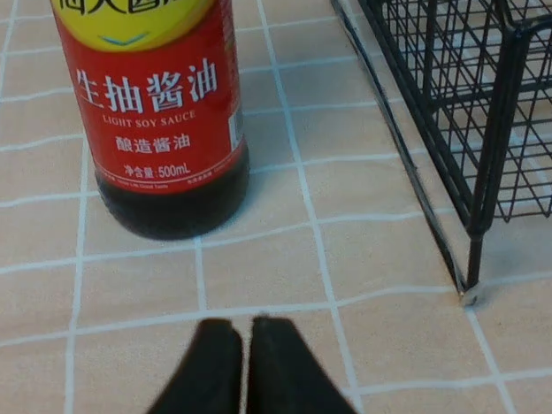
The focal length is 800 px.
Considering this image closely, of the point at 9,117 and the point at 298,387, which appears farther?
the point at 9,117

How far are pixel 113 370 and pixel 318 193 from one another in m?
0.111

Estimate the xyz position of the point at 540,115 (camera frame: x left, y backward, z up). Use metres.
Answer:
(-0.115, -0.356, 0.040)

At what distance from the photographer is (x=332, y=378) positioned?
261 mm

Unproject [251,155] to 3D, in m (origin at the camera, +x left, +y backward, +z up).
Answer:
(0.011, -0.347, 0.023)

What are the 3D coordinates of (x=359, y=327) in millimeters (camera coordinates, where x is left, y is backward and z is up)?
(-28, -276, -41)

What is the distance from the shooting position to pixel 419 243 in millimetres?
303

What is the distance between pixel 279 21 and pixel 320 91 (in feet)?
0.228

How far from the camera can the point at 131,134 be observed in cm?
27.1

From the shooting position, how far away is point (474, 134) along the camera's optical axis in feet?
1.067

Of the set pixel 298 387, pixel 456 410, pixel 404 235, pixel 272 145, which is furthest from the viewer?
pixel 272 145

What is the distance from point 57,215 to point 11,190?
0.092 feet

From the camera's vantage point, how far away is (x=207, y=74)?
264 mm

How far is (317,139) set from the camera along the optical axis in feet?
1.158

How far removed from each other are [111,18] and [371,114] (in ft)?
0.522

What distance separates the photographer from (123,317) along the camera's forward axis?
28.4cm

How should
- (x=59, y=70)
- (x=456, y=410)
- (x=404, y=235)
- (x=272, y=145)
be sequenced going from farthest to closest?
(x=59, y=70), (x=272, y=145), (x=404, y=235), (x=456, y=410)

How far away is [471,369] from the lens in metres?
0.262

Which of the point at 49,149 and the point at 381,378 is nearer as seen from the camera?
the point at 381,378

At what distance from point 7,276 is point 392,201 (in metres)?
0.153

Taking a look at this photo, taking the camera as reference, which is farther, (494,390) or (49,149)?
(49,149)

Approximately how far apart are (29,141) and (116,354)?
5.25 inches

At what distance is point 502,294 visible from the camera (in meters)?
0.284
